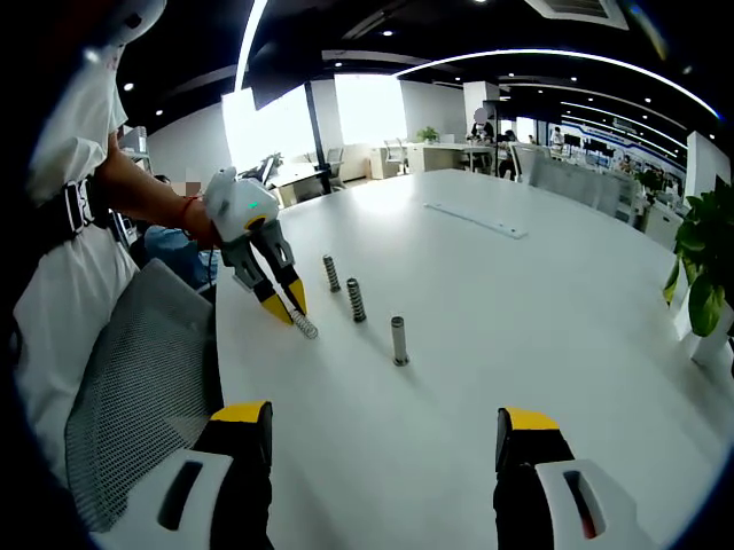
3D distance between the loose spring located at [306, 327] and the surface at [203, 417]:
17.7 centimetres.
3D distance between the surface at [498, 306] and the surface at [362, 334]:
17.9 centimetres.
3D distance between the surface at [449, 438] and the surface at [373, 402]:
7.7 centimetres.
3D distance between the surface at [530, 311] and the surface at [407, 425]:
21.7 centimetres.
